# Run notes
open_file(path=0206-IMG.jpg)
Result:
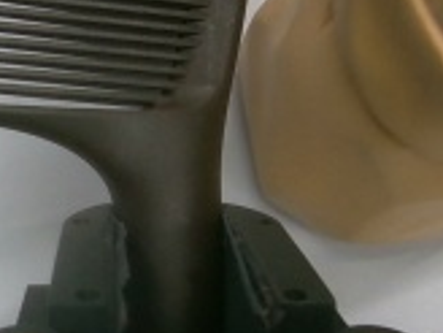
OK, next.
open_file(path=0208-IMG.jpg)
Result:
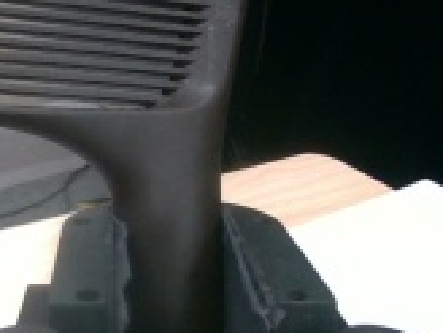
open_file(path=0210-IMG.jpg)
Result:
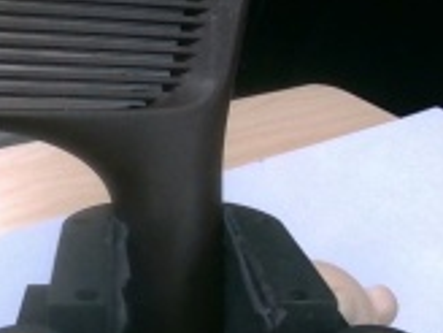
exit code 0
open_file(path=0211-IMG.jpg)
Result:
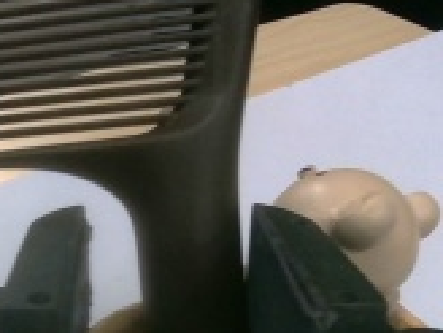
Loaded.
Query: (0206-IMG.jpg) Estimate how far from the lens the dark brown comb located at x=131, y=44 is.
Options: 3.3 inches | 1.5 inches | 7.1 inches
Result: 3.3 inches
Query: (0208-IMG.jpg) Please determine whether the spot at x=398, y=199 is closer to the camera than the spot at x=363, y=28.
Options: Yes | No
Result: Yes
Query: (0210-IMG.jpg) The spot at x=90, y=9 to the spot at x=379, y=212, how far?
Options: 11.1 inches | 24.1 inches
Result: 11.1 inches
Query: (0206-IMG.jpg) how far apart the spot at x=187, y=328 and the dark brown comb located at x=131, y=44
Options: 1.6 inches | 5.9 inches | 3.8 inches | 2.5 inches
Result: 1.6 inches
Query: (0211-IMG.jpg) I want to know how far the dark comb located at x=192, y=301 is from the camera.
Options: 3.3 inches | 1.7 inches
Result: 3.3 inches
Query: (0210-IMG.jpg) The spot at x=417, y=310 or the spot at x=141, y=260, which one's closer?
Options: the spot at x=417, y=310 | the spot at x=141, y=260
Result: the spot at x=141, y=260
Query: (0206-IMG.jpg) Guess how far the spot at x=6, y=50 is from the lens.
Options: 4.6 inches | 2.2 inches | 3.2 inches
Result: 3.2 inches
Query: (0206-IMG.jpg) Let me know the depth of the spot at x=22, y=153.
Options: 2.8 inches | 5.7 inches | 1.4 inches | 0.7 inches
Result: 5.7 inches
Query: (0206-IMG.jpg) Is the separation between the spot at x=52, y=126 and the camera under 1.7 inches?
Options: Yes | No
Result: No
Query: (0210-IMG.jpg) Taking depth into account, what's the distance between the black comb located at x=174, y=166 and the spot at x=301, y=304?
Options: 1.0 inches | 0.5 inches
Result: 1.0 inches
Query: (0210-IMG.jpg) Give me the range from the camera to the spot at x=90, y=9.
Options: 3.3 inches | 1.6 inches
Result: 3.3 inches
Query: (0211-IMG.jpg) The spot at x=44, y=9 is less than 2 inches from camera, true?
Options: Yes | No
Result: No
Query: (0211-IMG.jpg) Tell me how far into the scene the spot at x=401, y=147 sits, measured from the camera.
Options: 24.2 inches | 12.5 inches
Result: 12.5 inches
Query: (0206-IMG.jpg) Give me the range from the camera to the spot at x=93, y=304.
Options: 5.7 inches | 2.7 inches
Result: 2.7 inches
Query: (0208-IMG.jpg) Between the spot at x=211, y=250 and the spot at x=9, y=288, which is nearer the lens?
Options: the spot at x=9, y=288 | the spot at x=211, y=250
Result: the spot at x=211, y=250
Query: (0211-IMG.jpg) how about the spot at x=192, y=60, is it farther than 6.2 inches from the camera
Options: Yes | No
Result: No
